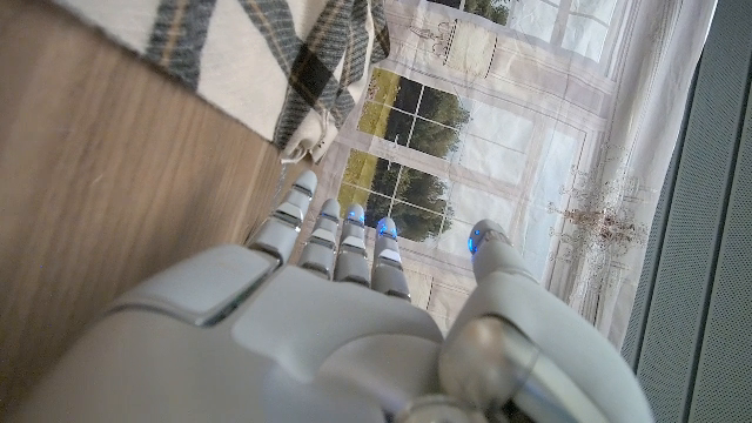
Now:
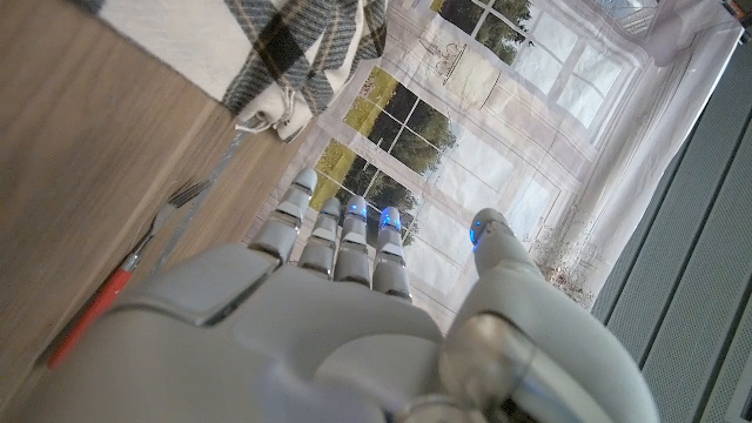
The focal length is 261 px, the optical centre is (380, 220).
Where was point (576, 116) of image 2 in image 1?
[584, 54]
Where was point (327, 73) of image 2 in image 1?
[350, 87]
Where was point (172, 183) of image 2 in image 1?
[246, 227]
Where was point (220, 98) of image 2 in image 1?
[271, 137]
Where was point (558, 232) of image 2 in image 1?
[594, 174]
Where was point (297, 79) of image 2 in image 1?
[329, 100]
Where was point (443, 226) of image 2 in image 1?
[478, 201]
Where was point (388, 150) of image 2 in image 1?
[406, 144]
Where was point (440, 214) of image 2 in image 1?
[471, 191]
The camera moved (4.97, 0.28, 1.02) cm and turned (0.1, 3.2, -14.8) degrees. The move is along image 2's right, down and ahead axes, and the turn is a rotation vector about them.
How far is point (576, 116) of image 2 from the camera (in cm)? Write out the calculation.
Match in image 1: (584, 54)
Lens distortion: small, but non-square pixels can throw off triangulation
Estimated depth ≈ 68.2 cm
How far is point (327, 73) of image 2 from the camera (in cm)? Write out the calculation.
Match in image 1: (350, 87)
Lens distortion: small, but non-square pixels can throw off triangulation
Estimated depth ≈ 31.4 cm
